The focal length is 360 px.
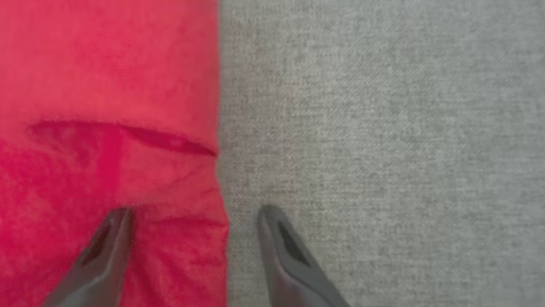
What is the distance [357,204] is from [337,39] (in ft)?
0.16

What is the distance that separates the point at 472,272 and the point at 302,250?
0.04 m

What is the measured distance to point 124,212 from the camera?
0.305 feet

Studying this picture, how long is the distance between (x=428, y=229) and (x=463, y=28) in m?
0.06

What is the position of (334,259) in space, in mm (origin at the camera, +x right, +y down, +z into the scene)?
(16, 28, 96)

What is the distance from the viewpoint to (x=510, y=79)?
11.2cm

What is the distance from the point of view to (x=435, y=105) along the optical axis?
0.11 metres

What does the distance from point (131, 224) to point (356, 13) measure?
8.9cm

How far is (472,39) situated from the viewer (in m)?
0.12

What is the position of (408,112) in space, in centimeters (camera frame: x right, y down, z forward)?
(3.6, -1.1, 10.7)

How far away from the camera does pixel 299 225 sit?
9.7 cm

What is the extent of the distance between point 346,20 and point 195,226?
0.242 feet

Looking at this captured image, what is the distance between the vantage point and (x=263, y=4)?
11.7cm

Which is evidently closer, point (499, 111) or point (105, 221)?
point (105, 221)

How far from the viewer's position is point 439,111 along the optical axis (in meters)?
0.11

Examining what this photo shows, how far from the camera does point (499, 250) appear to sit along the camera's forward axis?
0.323 ft

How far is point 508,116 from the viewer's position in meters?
0.11

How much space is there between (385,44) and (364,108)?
0.80 inches

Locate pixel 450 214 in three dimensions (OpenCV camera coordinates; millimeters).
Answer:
(46, 16, 100)

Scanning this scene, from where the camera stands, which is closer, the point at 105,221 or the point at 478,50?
the point at 105,221
